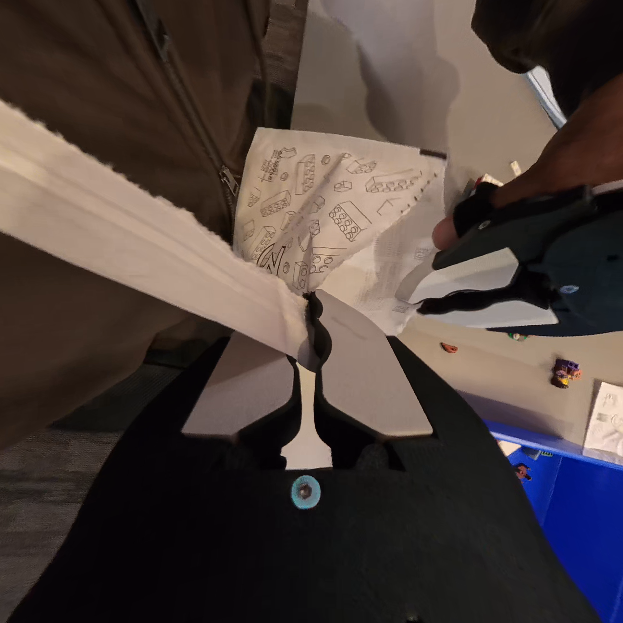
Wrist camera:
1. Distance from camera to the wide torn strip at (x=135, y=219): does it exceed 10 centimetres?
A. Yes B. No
B. No
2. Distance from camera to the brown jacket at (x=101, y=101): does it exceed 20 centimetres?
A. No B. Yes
A. No
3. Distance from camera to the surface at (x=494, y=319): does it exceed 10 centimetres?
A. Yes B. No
A. Yes
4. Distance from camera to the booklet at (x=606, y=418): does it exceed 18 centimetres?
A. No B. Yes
B. Yes
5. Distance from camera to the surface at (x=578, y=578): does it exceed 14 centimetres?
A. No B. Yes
B. Yes
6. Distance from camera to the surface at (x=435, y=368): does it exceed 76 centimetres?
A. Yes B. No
B. No
